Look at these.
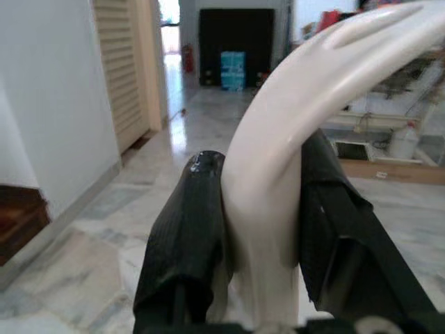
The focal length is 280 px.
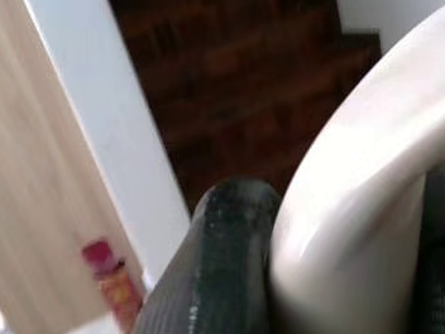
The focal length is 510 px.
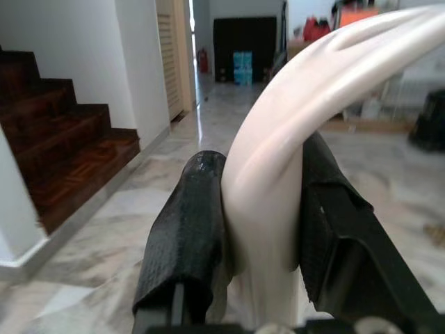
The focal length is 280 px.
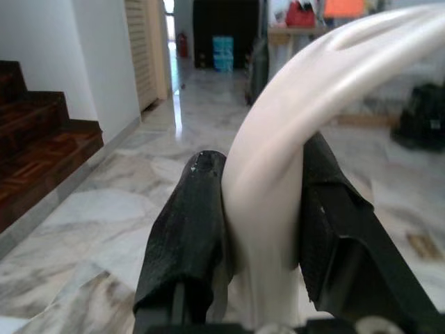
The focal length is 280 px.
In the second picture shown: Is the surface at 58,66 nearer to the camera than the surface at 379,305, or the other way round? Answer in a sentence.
Comparing how far the surface at 379,305 and the surface at 58,66 are from the camera, the nearer is the surface at 379,305.
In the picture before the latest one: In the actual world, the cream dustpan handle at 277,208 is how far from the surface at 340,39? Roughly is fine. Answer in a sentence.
A string stretched from the cream dustpan handle at 277,208 to the surface at 340,39 would measure 47 millimetres.
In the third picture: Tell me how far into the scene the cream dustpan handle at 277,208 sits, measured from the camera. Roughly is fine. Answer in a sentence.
The cream dustpan handle at 277,208 is at a depth of 62 millimetres.
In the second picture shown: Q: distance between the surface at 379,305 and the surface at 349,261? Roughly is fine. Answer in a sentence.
The surface at 349,261 lies at a distance from the surface at 379,305 of about 9 millimetres.
